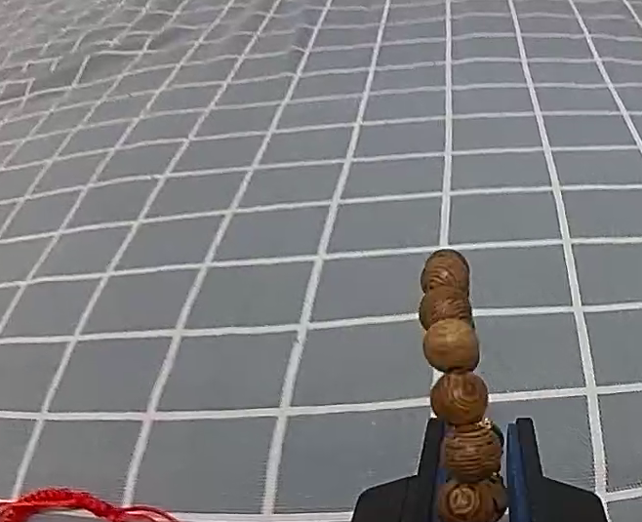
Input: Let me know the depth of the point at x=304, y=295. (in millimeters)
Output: around 230 millimeters
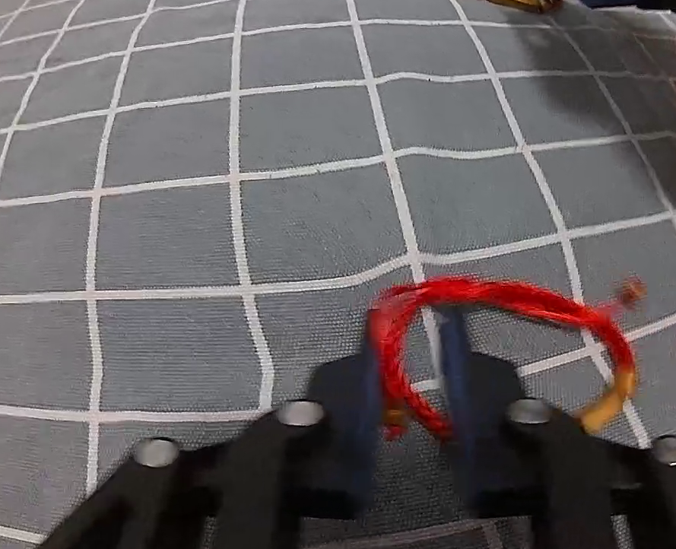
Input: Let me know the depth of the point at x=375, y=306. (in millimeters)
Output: around 123 millimeters
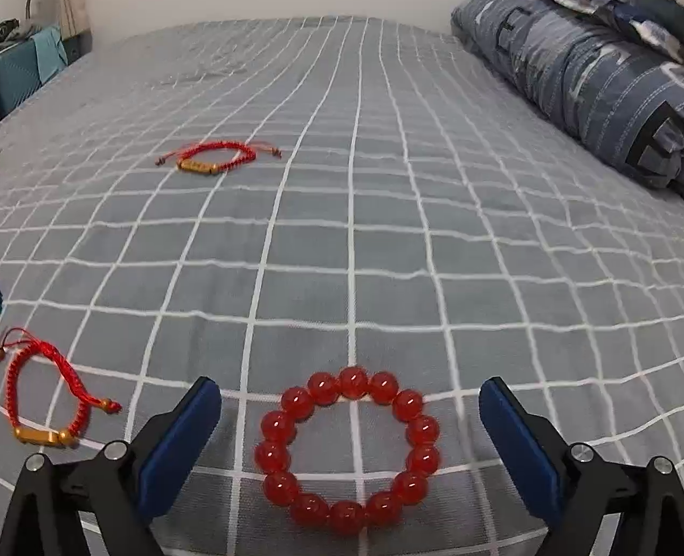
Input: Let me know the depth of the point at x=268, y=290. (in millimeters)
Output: around 169 millimeters
